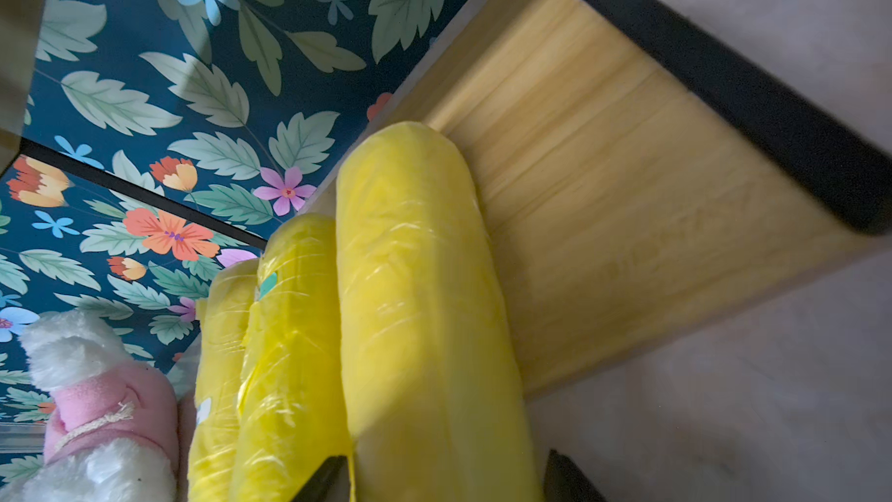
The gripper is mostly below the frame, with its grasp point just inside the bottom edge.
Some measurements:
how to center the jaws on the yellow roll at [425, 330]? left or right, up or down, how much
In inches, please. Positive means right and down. [-0.3, -1.4]
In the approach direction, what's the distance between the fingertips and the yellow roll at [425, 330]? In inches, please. 0.7
